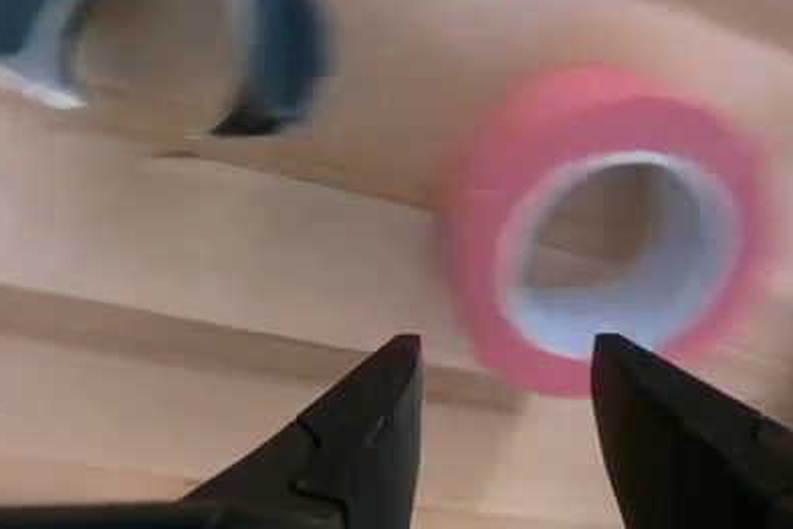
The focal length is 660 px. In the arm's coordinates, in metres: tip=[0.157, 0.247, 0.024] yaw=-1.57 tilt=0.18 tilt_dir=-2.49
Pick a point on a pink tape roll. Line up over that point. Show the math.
Pink tape roll: pixel (614, 257)
Spot straight below the gripper: (507, 323)
Offset right in the image ~ 0.025 m
Offset up in the image ~ 0.003 m
Image right, in the arm's axes = (cos(yaw), sin(yaw)) = (cos(-1.57), sin(-1.57)) = (0.001, -1.000)
Image up, in the arm's axes = (-sin(yaw), cos(yaw)) = (1.000, 0.001)
Move = offset right * image right + offset up * image up = 0.025 * (0.001, -1.000) + 0.003 * (1.000, 0.001) = (0.003, -0.025) m
New position = tip + move = (0.157, 0.247) + (0.003, -0.025) = (0.160, 0.222) m
Distance to move = sqrt(0.003**2 + (-0.025)**2) = 0.025 m
Already lined up (within 0.02 m)? 0.025 >= 0.02, so no
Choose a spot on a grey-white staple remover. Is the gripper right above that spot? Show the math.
Grey-white staple remover: pixel (273, 29)
Spot straight below the gripper: (507, 323)
Offset right in the image ~ -0.035 m
Offset up in the image ~ 0.052 m
Image right, in the arm's axes = (cos(yaw), sin(yaw)) = (cos(-1.57), sin(-1.57)) = (0.001, -1.000)
Image up, in the arm's axes = (-sin(yaw), cos(yaw)) = (1.000, 0.001)
Move = offset right * image right + offset up * image up = -0.035 * (0.001, -1.000) + 0.052 * (1.000, 0.001) = (0.052, 0.035) m
New position = tip + move = (0.157, 0.247) + (0.052, 0.035) = (0.209, 0.282) m
Distance to move = sqrt(0.052**2 + 0.035**2) = 0.063 m
Lined up (within 0.02 m)? 0.063 >= 0.02, so no
